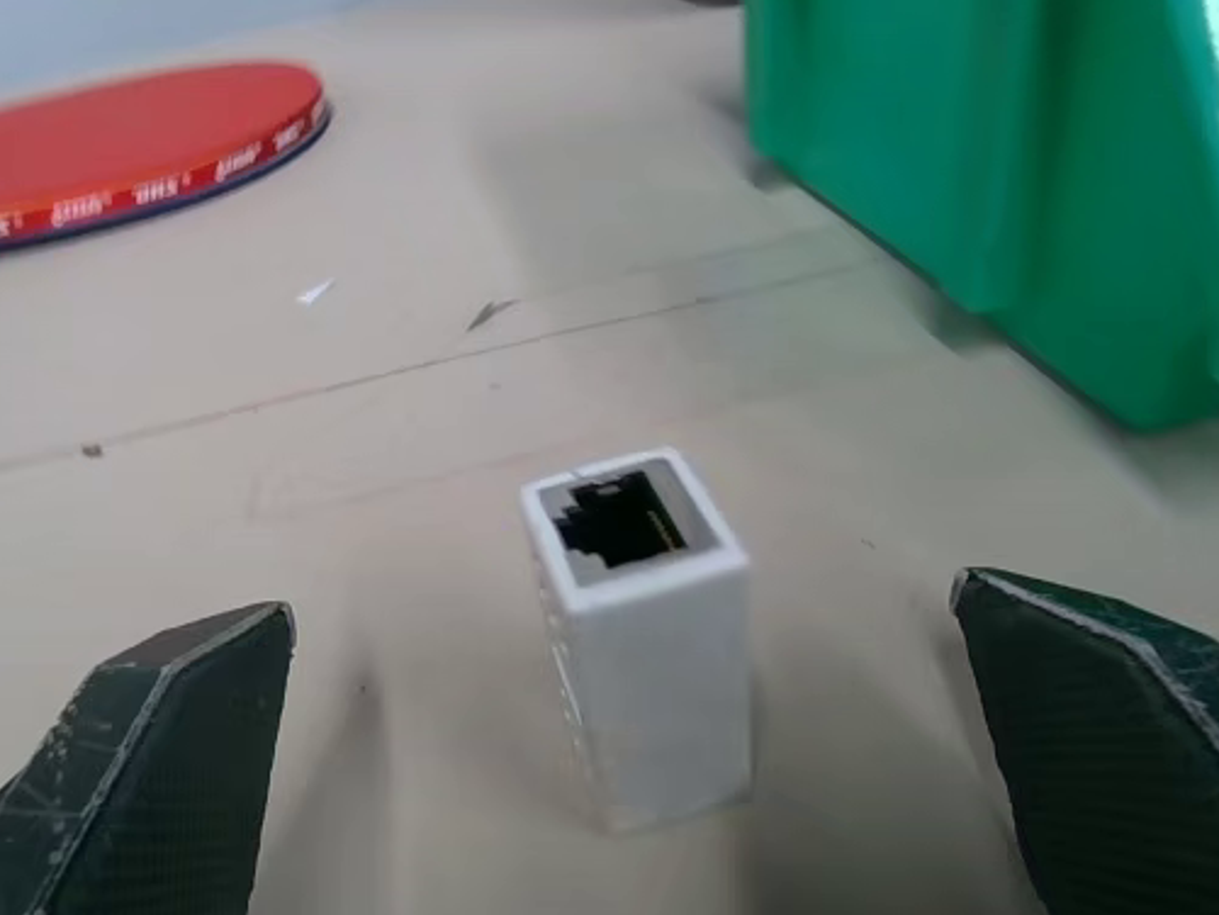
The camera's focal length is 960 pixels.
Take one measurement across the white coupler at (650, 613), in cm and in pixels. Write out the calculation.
Actual size: about 3.8 cm
Edges: (619, 458), (692, 814)
Apparent size = sqrt((692 - 619)^2 + (814 - 458)^2) = 363 px
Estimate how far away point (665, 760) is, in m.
0.097
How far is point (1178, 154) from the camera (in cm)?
11.1
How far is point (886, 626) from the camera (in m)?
0.114
